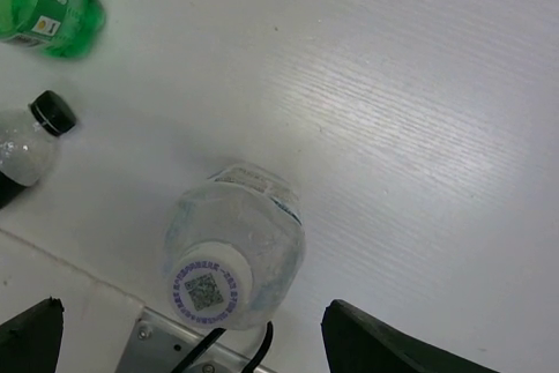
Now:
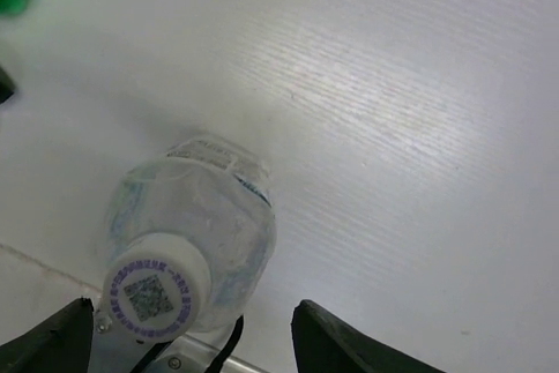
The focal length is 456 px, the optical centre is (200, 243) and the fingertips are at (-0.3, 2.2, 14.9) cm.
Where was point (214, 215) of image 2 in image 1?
[254, 229]
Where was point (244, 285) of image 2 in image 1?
[277, 289]
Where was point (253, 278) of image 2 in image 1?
[285, 284]
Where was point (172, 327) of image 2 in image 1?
[222, 315]
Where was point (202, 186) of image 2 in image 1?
[245, 205]
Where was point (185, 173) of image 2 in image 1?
[230, 195]
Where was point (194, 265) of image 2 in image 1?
[240, 267]
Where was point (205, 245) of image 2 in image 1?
[247, 252]
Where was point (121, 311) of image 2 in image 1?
[182, 302]
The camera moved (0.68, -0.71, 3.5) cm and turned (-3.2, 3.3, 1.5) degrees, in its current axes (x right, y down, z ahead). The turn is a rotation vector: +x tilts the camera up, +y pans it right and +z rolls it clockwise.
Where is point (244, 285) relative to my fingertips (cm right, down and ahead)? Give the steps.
In image 1: (277, 289)
Lens distortion: small
Without the rotation = (277, 289) rotated by (3.2, -3.3, -1.5) degrees = (251, 261)
Parallax in y = 261 - 285 = -24 px
Pixels from centre = 261 - 243 = 18 px
Depth = (focal length * move down - pixels from centre * move ahead) / parallax = (456 * (-0.71) - 18 * 3.5) / (-24) = (-323.76 - 63) / (-24) = -386.76 / (-24) = 16.1 cm
Right of the camera = (x - centre x) * depth / focal length = (244 - 200) * 16.1 / 456 = 1.6 cm
Down from the camera = (y - centre y) * depth / focal length = (285 - 243) * 16.1 / 456 = 1.5 cm
Offset = (right, down, depth) - fingertips = (1.6, 1.5, 16.1) - (-0.3, 2.2, 14.9) = (1.9, -0.7, 1.2) cm
Between the fingers? maybe
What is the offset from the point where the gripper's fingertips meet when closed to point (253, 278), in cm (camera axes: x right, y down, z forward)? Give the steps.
In image 1: (285, 284)
Lens distortion: small
Without the rotation = (285, 284) rotated by (3.2, -3.3, -1.5) degrees = (259, 256)
Parallax in y = 256 - 278 = -22 px
Pixels from centre = 256 - 243 = 13 px
Depth = (focal length * move down - pixels from centre * move ahead) / parallax = (456 * (-0.71) - 13 * 3.5) / (-22) = (-323.76 - 45.5) / (-22) = -369.26 / (-22) = 16.8 cm
Right of the camera = (x - centre x) * depth / focal length = (253 - 200) * 16.8 / 456 = 2.0 cm
Down from the camera = (y - centre y) * depth / focal length = (278 - 243) * 16.8 / 456 = 1.3 cm
Offset = (right, down, depth) - fingertips = (2.0, 1.3, 16.8) - (-0.3, 2.2, 14.9) = (2.3, -0.9, 1.9) cm
Between the fingers? no
